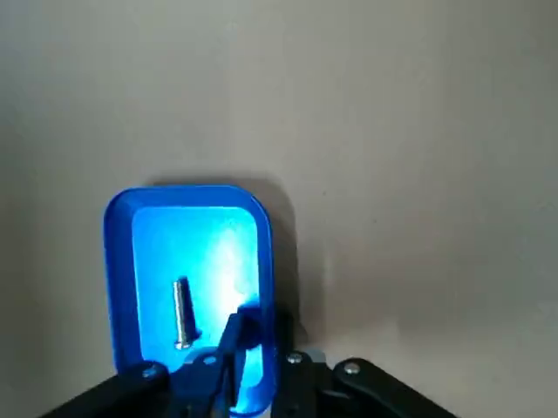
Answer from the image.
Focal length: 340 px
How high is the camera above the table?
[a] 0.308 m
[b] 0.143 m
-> b
